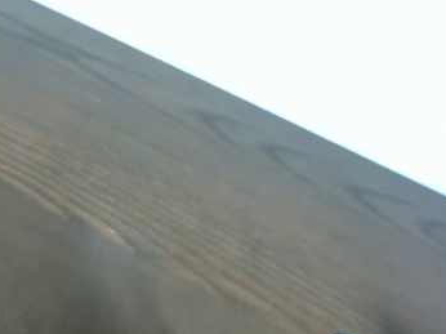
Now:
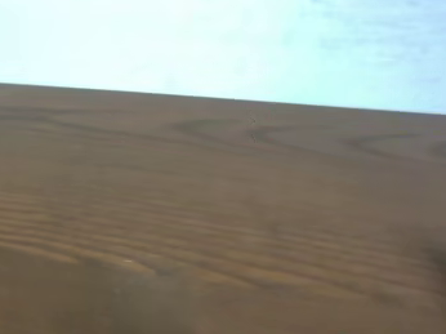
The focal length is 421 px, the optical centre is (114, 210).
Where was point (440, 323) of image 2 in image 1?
out of view
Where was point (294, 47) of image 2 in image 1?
[338, 79]
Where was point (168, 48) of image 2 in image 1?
[218, 33]
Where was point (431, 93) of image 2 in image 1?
[441, 170]
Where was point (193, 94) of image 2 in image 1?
[225, 88]
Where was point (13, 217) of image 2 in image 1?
[14, 148]
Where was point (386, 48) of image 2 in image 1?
[420, 113]
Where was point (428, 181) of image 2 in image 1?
[406, 252]
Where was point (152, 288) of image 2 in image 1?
[127, 265]
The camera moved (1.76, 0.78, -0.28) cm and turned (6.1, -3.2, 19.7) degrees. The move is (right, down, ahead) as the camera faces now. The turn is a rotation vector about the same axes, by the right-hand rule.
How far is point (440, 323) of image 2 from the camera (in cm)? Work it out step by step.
In image 1: out of view, so can't triangulate
Estimated depth: about 28.7 cm
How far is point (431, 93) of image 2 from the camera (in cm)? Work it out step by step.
In image 1: (441, 170)
Lens distortion: too large to triangulate
Estimated depth: about 51.9 cm
